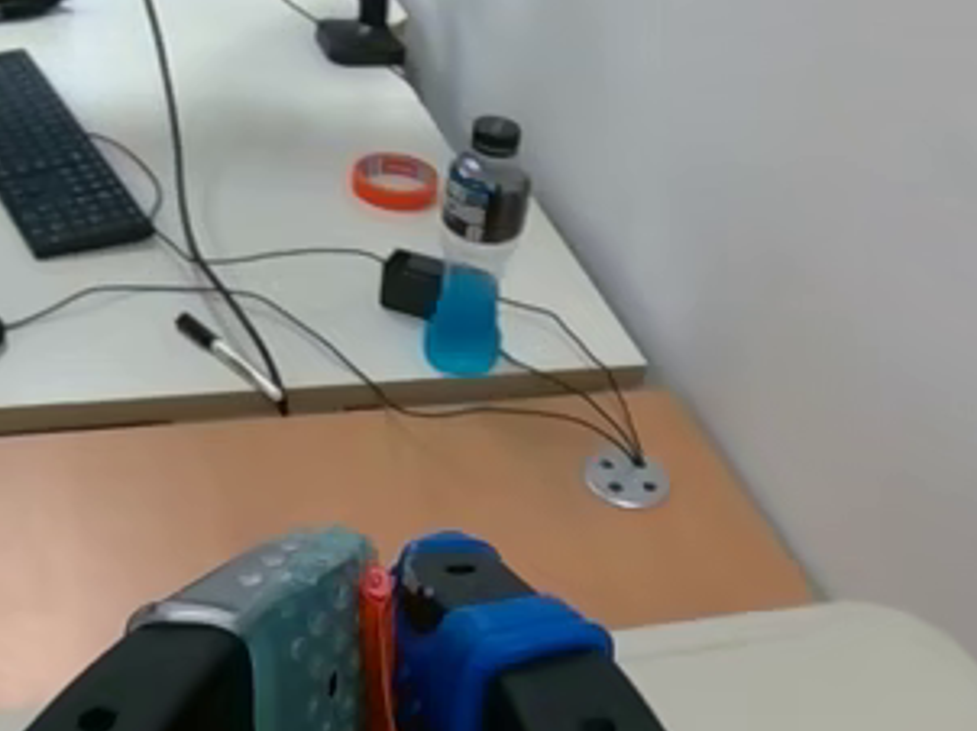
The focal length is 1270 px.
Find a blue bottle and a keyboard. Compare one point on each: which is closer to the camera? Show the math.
Blue bottle: at (483, 189), depth ≈ 99.7 cm
Keyboard: at (69, 202), depth ≈ 119.5 cm
Compare the depths: 99.7 < 119.5
Answer: blue bottle
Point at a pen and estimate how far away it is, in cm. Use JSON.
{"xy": [198, 331], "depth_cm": 109.0}
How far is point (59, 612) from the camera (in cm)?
86.4
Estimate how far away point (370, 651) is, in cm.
12.5
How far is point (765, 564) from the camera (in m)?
1.004
